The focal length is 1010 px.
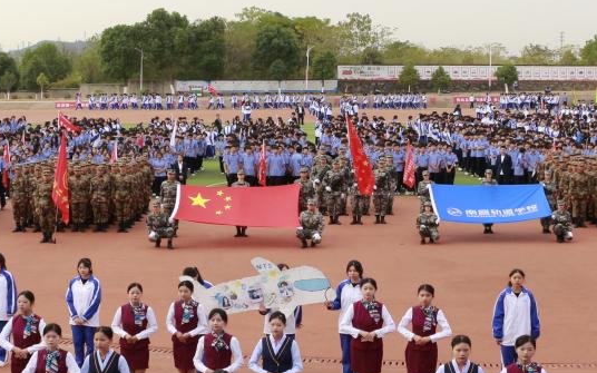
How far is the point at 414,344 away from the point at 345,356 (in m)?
1.56

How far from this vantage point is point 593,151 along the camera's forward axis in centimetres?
2793

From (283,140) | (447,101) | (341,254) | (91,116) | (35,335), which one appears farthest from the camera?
(447,101)

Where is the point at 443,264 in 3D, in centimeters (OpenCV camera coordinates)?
(248, 132, 1740)

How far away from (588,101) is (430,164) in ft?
168

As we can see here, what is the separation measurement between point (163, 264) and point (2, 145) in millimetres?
10395

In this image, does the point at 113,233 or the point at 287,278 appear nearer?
the point at 287,278

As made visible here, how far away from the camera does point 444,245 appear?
63.0ft

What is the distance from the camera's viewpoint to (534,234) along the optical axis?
2054 centimetres

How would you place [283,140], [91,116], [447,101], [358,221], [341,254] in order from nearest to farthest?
[341,254], [358,221], [283,140], [91,116], [447,101]

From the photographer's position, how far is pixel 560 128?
3723 cm

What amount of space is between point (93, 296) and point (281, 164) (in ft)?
53.4

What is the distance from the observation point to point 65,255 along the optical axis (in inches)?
720

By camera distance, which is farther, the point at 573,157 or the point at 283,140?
the point at 283,140

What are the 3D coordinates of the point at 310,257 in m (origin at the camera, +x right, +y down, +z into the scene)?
(0.20, 1.26, 18.04)

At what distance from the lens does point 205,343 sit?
852 cm

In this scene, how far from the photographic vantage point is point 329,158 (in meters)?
25.1

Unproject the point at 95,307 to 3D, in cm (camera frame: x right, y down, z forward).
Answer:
(-207, 123, 1034)

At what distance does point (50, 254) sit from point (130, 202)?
9.52 ft

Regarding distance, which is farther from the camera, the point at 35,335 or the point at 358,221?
the point at 358,221

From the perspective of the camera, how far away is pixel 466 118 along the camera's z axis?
4127 centimetres

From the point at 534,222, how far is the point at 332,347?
35.1ft

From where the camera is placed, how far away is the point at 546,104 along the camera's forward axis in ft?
205
